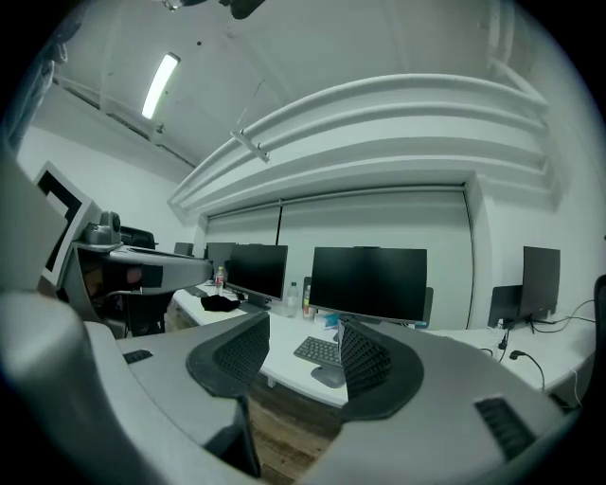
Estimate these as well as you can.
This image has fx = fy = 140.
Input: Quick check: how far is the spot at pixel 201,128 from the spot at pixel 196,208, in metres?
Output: 1.46
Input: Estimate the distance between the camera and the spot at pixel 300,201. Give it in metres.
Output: 1.40
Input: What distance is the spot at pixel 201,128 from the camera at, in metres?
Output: 1.74
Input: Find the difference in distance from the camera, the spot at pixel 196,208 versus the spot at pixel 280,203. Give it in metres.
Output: 0.79
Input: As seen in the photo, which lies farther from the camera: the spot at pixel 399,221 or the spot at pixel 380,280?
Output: spot at pixel 399,221
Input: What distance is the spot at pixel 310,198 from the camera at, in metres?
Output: 1.34
